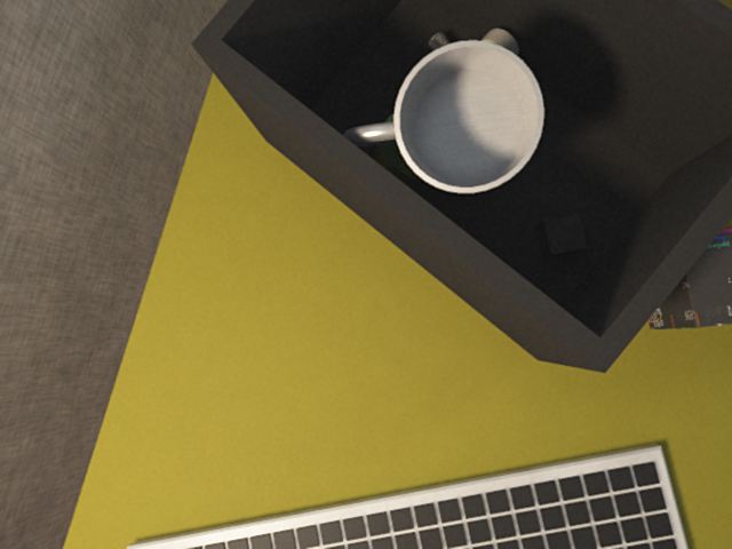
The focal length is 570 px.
Q: Is the mug at (463, 117) further away from the camera than the spot at pixel (153, 54)? Answer in JSON.
A: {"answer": false}
Q: What's the camera depth reading for the spot at pixel (211, 295) in centimetres? A rough figure will do. Answer in JSON.
A: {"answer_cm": 50}
Q: farther from camera: the spot at pixel (578, 21) or the spot at pixel (58, 356)? Answer in JSON.
A: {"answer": "spot at pixel (58, 356)"}
Q: How far is the spot at pixel (519, 185) from me, looking through this camera in centimetres? A rough figure will do. Answer in JSON.
A: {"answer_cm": 48}
Q: Report the depth value at the spot at pixel (363, 16). Use centimetres. A rough figure will do. Answer in JSON.
A: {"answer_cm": 47}
Q: Q: distance between the spot at pixel (58, 356) and the mug at (463, 117) in centimetres? A rough figure will do. Answer in JSON.
A: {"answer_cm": 75}
Q: 30 centimeters — is the spot at pixel (554, 122) closer than that to the camera? Answer in JSON.
A: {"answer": false}
